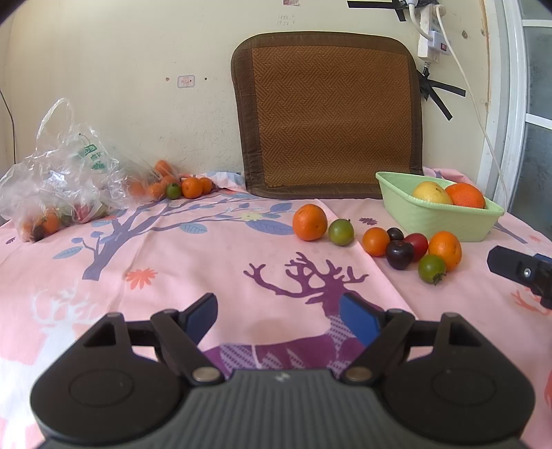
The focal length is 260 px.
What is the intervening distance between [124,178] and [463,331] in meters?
0.426

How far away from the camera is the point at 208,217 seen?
34.1 centimetres

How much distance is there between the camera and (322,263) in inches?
9.69

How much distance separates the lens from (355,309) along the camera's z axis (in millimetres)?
115

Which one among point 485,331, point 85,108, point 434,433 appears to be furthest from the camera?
point 85,108

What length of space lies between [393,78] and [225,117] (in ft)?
1.156

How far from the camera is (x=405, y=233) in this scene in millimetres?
309

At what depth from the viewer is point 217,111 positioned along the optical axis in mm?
441

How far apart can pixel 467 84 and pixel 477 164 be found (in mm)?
305

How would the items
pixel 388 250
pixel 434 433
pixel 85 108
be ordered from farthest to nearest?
1. pixel 85 108
2. pixel 388 250
3. pixel 434 433

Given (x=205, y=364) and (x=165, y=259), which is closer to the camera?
(x=205, y=364)

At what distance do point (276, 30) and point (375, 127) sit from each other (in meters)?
0.279

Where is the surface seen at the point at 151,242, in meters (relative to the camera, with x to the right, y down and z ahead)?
(-0.150, 0.006, 0.270)

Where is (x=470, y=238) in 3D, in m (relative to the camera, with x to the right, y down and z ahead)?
(0.257, 0.000, 0.284)

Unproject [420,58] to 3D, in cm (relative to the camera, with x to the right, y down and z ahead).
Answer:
(30.5, -39.7, 40.4)

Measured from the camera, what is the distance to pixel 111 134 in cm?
42.2

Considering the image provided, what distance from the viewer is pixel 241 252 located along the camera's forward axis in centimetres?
26.0

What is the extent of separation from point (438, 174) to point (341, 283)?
471 millimetres

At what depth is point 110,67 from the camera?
35.1 centimetres

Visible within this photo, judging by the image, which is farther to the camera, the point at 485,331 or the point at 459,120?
the point at 459,120

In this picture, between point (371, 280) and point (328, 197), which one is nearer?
point (371, 280)

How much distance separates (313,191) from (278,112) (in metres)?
0.168

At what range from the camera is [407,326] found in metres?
0.081
